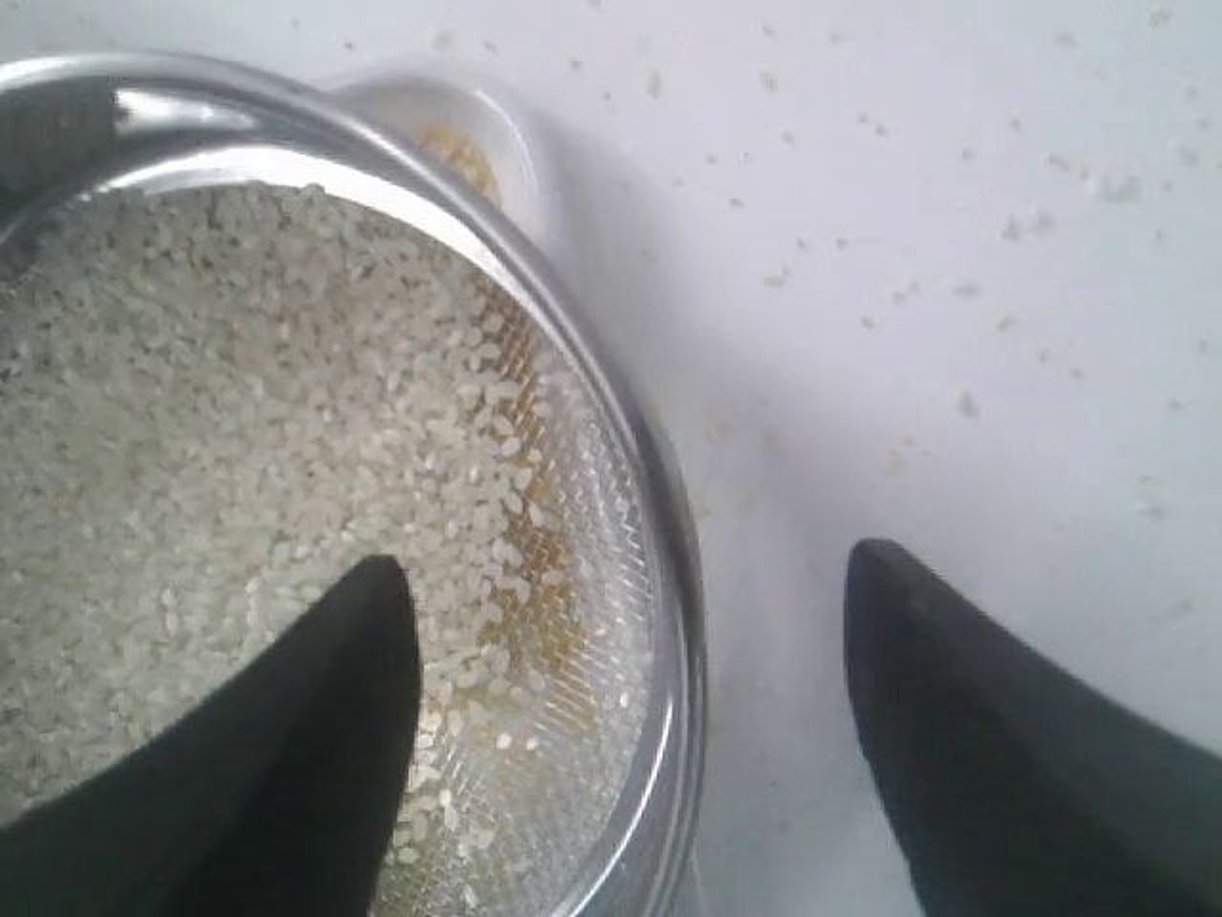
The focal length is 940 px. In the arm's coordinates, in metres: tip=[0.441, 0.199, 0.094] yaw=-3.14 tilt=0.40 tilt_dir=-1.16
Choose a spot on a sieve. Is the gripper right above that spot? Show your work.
Sieve: pixel (613, 467)
Where the gripper would land: (644, 602)
Gap right in the image ≈ -0.006 m
Gap up in the image ≈ 0.024 m
Image right, in the arm's axes = (cos(yaw), sin(yaw)) = (cos(-3.14), sin(-3.14)) = (-1.000, -0.002)
Image up, in the arm's axes = (-sin(yaw), cos(yaw)) = (0.002, -1.000)
Move = gap right × image right + gap up × image up = -0.006 × (-1.000, -0.002) + 0.024 × (0.002, -1.000) = (0.006, -0.024) m
New position = tip + move = (0.441, 0.199) + (0.006, -0.024) = (0.447, 0.175) m
Distance to move = √(0.006² + (-0.024)²) = 0.025 m
Lined up (within 0.02 m)? 0.025 ≥ 0.02, so no
